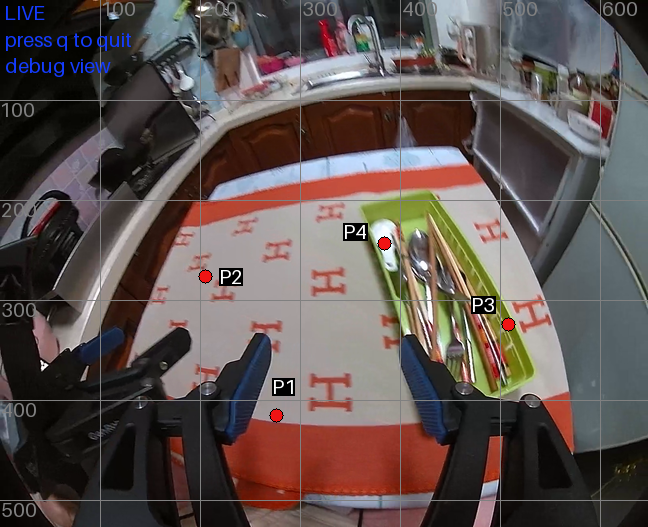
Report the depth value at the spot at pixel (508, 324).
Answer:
215 mm.
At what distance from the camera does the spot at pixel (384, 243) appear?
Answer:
344 mm.
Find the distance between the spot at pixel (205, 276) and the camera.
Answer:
410 mm.
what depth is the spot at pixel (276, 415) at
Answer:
247 mm.
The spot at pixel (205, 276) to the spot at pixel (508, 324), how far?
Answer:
467 mm.
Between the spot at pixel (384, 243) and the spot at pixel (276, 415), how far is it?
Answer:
265 mm.
